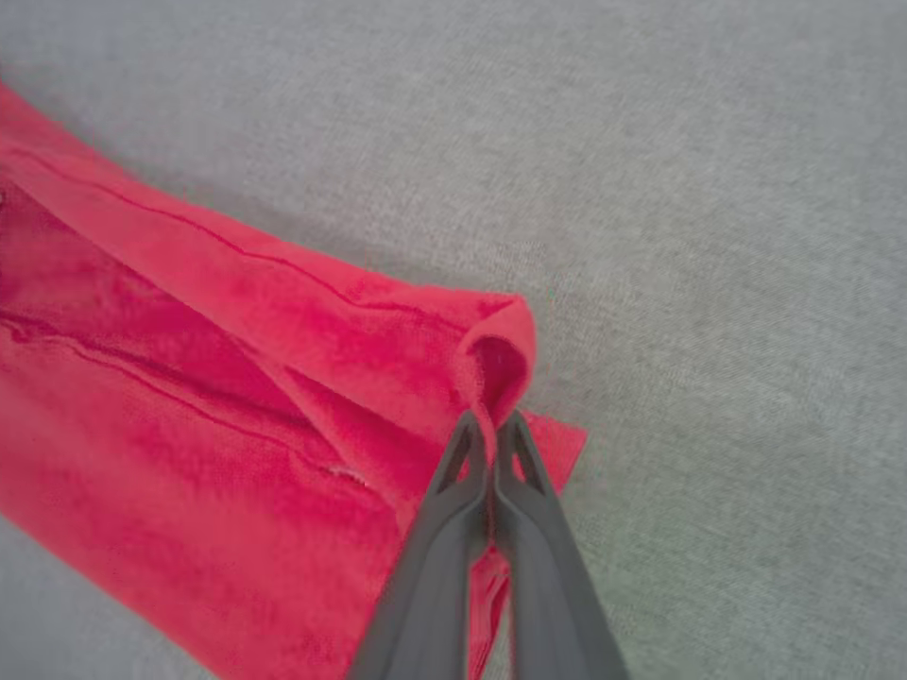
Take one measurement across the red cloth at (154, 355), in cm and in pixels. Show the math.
Physical span ~ 14.7 cm
Edges: (61, 557), (220, 215)
Apparent span = sqrt((220 - 61)**2 + (557 - 215)**2) = 377 px
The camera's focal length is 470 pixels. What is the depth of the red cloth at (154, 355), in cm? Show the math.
Distance from the camera = focal length * physical span / apparent span = 470 * 14.7 / 377 = 18.3 cm
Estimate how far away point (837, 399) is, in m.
0.154
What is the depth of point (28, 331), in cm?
19.4
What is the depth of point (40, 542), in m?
0.180
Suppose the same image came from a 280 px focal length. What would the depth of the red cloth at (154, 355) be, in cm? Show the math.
Distance from the camera = focal length * physical span / apparent span = 280 * 14.7 / 377 = 10.9 cm
